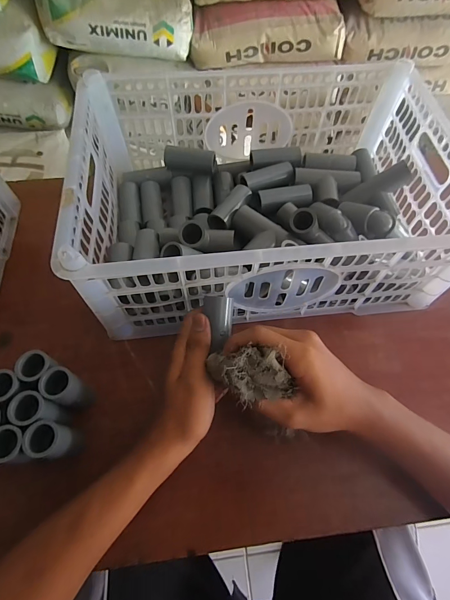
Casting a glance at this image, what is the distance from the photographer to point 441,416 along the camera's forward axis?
0.355 m

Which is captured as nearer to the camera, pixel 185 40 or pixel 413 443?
pixel 413 443

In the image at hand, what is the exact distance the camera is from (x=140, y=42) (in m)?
0.805

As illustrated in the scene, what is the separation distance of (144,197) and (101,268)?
0.738 ft

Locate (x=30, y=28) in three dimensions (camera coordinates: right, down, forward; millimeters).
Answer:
(-449, -627, 772)

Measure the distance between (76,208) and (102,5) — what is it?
74.7 cm

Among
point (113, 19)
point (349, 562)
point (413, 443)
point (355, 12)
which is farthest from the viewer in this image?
point (355, 12)

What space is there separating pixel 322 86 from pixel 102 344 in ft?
1.383

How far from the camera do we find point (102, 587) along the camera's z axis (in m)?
0.322

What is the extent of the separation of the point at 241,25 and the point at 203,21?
9.8 cm

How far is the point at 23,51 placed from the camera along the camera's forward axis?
0.791 m

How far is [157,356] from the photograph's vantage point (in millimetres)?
378

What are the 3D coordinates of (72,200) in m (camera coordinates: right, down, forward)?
(-0.137, -0.090, 0.299)

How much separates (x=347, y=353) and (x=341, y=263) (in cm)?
12.8

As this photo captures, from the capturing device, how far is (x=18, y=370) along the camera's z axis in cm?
29.8

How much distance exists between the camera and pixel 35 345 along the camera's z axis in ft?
1.241

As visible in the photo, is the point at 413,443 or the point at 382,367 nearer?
the point at 413,443

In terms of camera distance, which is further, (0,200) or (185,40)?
(185,40)

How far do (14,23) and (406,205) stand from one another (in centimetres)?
95.0

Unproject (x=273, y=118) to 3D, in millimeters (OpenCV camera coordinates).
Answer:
(67, -245, 445)

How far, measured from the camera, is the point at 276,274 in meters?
0.322

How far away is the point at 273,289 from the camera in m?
0.342

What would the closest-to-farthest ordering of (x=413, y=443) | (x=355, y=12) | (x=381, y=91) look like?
(x=413, y=443)
(x=381, y=91)
(x=355, y=12)
